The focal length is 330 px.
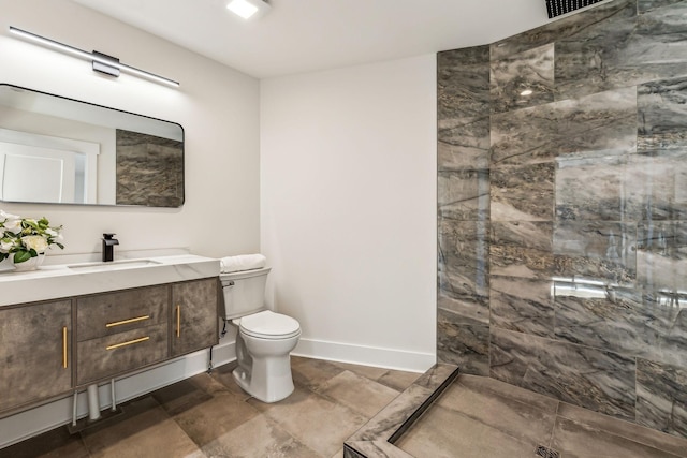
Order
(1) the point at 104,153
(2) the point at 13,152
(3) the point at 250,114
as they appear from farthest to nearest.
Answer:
(3) the point at 250,114 → (1) the point at 104,153 → (2) the point at 13,152

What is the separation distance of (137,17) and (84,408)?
2.47 meters

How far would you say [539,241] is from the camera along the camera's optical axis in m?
2.21

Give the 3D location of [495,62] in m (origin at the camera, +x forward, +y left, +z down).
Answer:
(2.38, -1.11, -1.21)

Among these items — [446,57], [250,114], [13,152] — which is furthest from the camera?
[250,114]

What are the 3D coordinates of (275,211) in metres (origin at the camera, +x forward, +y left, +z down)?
(3.07, 0.64, -0.16)

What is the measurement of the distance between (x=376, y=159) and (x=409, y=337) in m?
1.49

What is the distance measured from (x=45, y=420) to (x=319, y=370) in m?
1.69

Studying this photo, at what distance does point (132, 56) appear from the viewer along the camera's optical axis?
2209mm

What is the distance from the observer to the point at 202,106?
2.62 meters

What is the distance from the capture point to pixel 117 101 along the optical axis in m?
2.16

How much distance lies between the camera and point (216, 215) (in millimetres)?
2740

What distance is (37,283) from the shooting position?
58.6 inches

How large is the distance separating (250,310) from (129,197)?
1175mm

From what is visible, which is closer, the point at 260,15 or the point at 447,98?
the point at 260,15

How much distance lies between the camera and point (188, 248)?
8.37 feet

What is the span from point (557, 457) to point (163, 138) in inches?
121

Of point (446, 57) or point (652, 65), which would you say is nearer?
point (652, 65)

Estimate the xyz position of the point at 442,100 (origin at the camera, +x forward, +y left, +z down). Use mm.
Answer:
(2520, -768, -996)

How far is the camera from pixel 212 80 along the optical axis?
268 cm

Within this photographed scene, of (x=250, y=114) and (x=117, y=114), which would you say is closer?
(x=117, y=114)

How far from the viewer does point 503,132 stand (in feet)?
7.70

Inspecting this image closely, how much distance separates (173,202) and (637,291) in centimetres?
307
